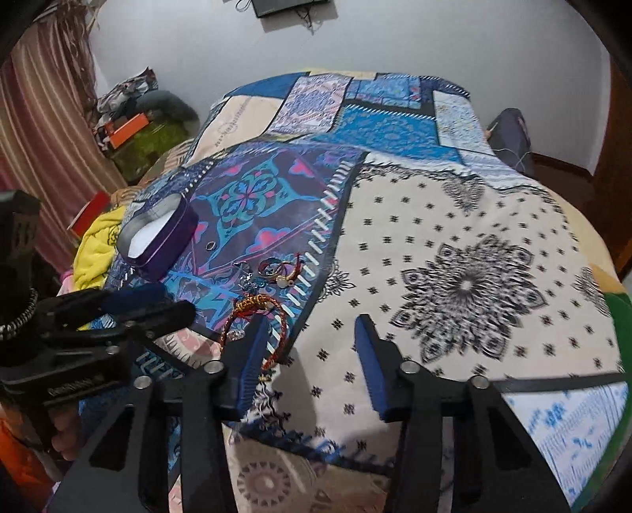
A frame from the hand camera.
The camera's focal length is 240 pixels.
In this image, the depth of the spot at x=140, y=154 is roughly 118.6 centimeters.
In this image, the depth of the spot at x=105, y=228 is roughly 43.4 centimeters.
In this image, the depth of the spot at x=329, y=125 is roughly 47.6 centimeters.
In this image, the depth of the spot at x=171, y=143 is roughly 135.9 centimeters.
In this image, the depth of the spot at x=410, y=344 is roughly 12.9 centimeters.
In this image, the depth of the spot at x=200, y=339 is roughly 16.1 centimeters.
